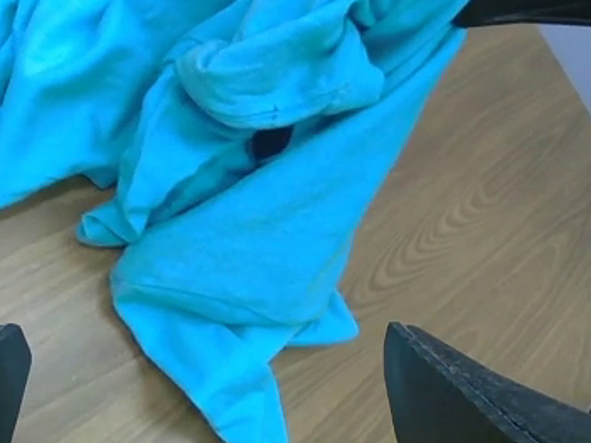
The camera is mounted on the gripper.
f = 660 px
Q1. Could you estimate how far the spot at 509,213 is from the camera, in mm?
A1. 575mm.

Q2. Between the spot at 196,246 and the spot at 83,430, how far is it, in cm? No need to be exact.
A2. 10cm or so.

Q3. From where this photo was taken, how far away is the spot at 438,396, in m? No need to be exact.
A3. 0.12m from the camera.

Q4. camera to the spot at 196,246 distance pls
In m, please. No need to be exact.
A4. The spot at 196,246 sits about 0.31m away.

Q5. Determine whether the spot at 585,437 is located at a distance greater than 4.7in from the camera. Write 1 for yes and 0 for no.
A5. 0

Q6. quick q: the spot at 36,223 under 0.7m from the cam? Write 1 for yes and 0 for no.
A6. 1

